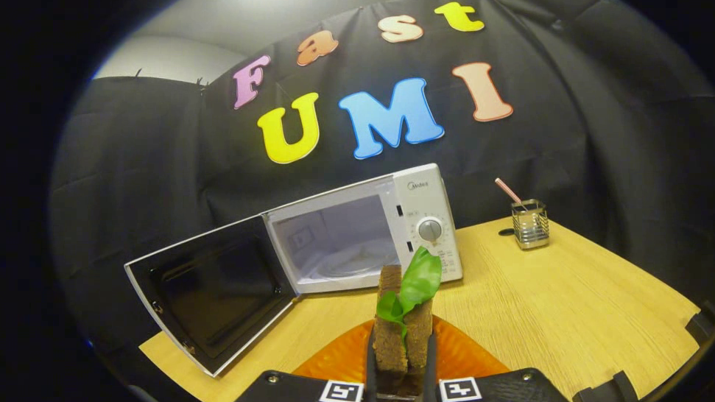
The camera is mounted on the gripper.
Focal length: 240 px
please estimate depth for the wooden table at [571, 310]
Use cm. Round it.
About 18 centimetres.

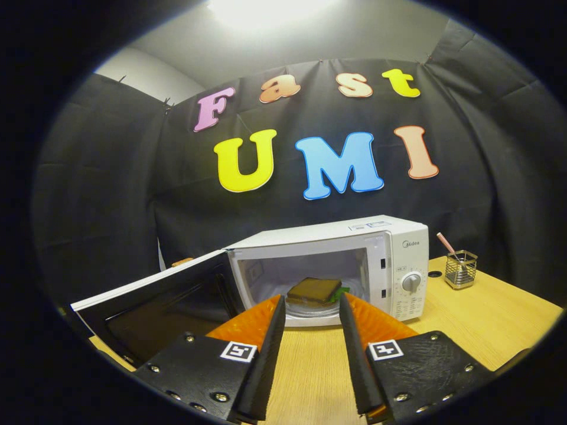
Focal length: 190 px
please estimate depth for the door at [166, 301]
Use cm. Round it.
About 19 centimetres.

